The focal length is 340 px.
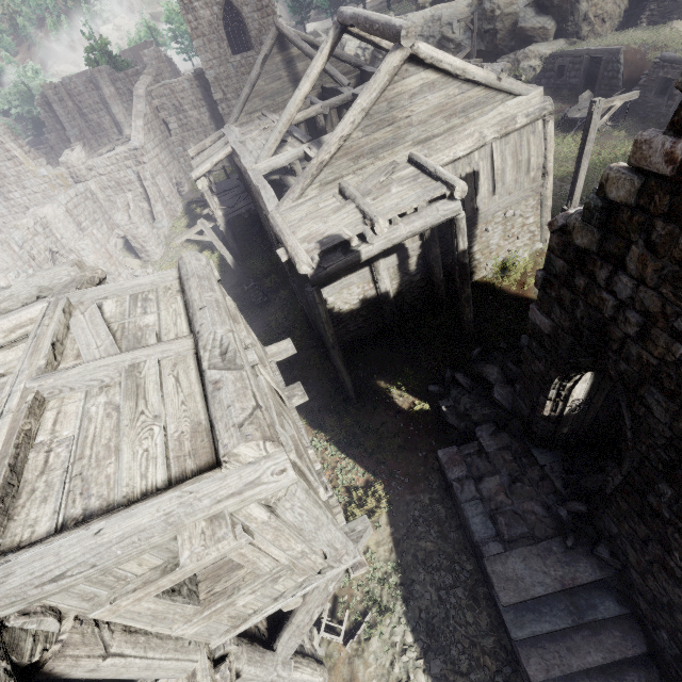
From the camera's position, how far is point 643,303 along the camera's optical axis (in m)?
4.49

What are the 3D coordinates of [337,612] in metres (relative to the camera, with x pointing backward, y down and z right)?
(-8.50, 6.76, -0.09)

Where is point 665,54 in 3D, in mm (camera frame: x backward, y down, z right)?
(-17547, -14723, 16697)

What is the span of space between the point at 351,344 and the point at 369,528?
29.1 feet

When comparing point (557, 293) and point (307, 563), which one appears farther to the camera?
point (557, 293)

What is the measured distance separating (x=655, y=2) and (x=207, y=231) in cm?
3652

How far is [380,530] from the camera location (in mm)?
9398

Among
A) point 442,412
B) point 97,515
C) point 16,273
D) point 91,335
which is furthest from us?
point 16,273

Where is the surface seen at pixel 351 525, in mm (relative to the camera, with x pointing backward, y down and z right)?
(-5043, 2734, 150)

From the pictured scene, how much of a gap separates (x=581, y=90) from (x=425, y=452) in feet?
86.9

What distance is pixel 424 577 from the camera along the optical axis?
332 inches

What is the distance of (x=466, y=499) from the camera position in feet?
27.2

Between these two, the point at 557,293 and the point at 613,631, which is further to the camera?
the point at 613,631

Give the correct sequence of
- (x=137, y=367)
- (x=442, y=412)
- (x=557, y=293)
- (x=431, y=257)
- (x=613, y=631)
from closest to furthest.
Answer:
1. (x=137, y=367)
2. (x=557, y=293)
3. (x=613, y=631)
4. (x=442, y=412)
5. (x=431, y=257)

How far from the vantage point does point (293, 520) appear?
11.2 ft

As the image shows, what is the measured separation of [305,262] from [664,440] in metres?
7.36

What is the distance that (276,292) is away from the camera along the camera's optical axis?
17.5 meters

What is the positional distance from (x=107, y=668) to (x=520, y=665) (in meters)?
7.53

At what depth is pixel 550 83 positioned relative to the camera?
23.9m

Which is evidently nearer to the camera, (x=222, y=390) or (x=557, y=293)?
(x=222, y=390)

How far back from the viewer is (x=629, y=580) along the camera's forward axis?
6461mm

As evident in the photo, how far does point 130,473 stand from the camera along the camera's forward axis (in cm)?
311

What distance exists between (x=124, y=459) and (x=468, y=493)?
25.4 ft
